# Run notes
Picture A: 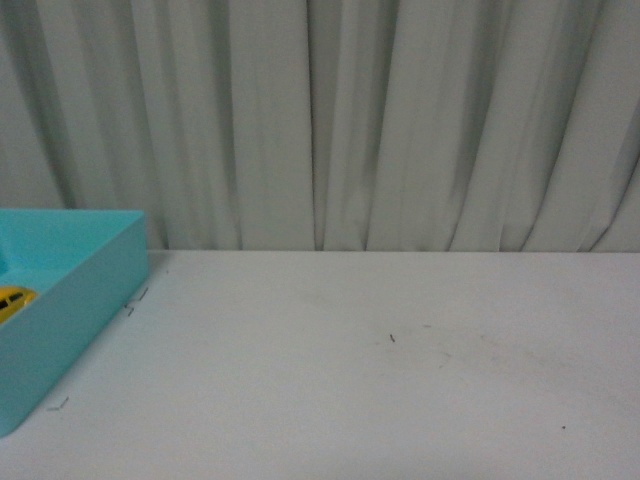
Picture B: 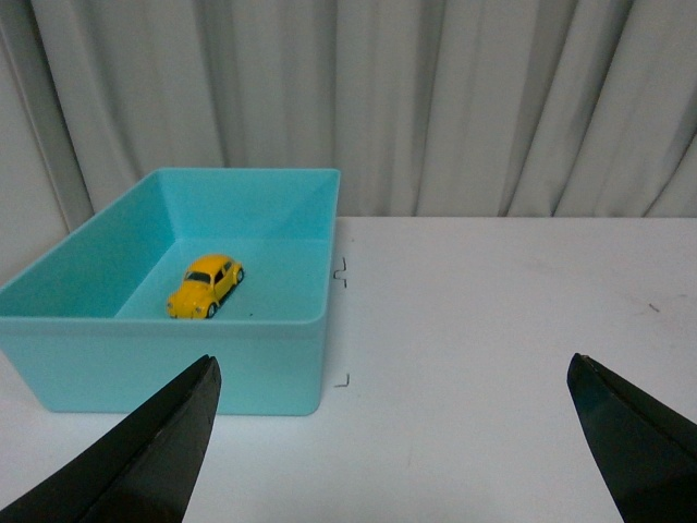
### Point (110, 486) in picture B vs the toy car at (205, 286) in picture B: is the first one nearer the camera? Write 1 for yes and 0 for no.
1

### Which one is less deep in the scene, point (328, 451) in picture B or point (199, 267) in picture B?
point (328, 451) in picture B

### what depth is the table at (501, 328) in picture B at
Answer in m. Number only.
0.466

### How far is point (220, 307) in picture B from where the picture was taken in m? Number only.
0.467

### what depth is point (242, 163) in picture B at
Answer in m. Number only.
0.588

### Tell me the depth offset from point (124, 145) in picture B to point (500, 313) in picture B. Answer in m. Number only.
-0.079

